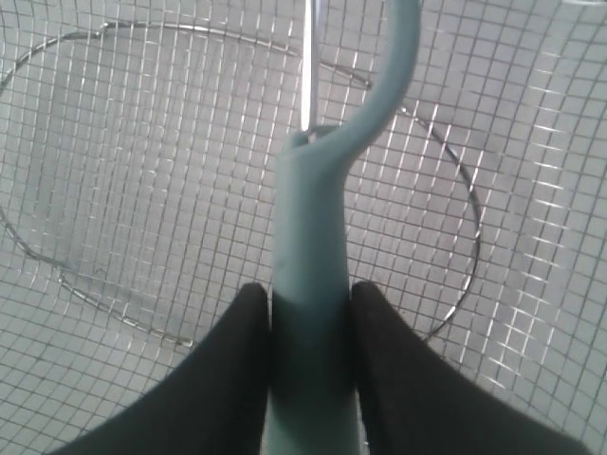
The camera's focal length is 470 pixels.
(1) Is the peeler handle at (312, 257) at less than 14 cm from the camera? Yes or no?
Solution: yes
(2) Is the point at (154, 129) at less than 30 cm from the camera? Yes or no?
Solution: yes
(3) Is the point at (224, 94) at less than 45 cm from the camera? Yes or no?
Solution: yes
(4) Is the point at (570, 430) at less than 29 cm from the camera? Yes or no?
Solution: yes
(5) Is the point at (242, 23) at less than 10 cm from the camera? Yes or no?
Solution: no
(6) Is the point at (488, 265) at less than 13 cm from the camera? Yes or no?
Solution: no
